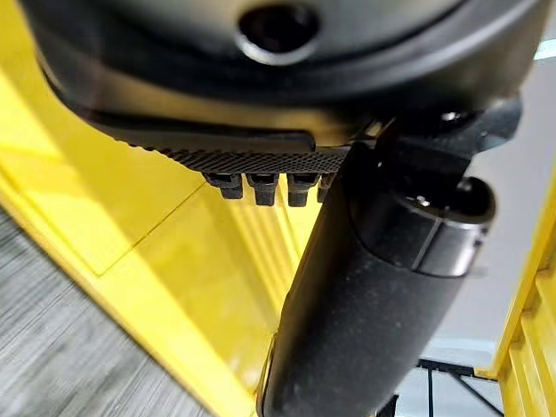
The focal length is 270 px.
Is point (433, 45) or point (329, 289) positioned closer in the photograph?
point (433, 45)

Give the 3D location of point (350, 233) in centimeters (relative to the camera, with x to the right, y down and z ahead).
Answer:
(1.8, 0.6, 6.6)

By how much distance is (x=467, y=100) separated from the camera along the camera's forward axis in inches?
2.10

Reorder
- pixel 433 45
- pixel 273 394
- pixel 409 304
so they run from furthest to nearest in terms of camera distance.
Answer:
1. pixel 273 394
2. pixel 409 304
3. pixel 433 45

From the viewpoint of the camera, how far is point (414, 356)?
0.247 feet

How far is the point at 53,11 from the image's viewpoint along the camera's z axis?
0.143 ft

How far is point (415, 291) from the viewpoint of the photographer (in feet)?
0.21

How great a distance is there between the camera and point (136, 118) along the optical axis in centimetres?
6.3

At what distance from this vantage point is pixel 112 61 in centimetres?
5.0

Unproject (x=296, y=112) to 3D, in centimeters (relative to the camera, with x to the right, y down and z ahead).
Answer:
(0.4, -2.0, 5.8)

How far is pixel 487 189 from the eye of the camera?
0.202 feet

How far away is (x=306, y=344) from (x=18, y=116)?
0.50 metres

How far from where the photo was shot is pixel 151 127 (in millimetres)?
65

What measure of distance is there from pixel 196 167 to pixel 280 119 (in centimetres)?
4.6

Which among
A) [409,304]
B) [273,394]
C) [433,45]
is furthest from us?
[273,394]

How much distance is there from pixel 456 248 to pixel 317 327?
0.143 ft

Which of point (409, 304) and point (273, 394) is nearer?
point (409, 304)

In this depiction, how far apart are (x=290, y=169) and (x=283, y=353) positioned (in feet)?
0.21

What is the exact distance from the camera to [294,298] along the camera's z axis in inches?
3.47

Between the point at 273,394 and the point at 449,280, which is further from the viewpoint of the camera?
the point at 273,394

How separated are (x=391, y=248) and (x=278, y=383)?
2.65 inches

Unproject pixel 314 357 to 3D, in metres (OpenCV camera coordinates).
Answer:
(0.011, 0.047, 0.082)

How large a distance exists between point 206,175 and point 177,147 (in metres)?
0.05
